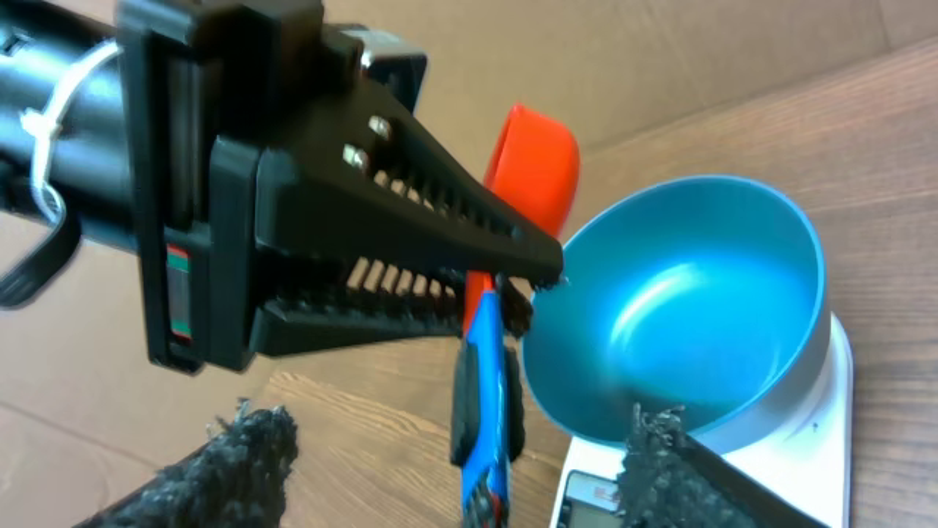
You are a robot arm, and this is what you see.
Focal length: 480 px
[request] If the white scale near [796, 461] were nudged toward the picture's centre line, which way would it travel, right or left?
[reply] left
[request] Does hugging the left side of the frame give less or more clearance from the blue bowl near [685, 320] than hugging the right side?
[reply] more
